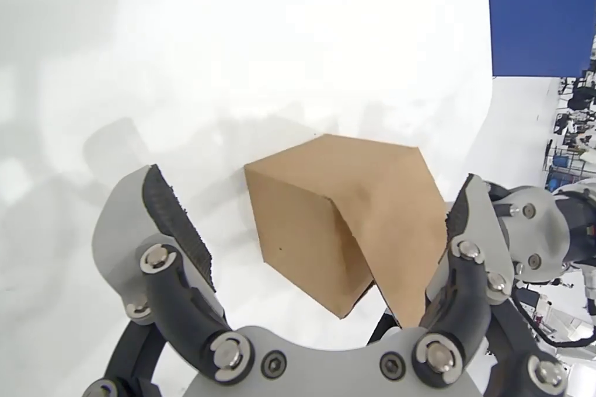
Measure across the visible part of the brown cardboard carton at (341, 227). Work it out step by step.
Physical span: about 11.2 cm
Edge pixels: (329, 310), (354, 138)
Span in the image = sqrt((354 - 329)^2 + (310 - 138)^2) = 174 px
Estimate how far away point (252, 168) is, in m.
0.175
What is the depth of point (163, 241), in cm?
7.8
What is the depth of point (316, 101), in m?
0.214
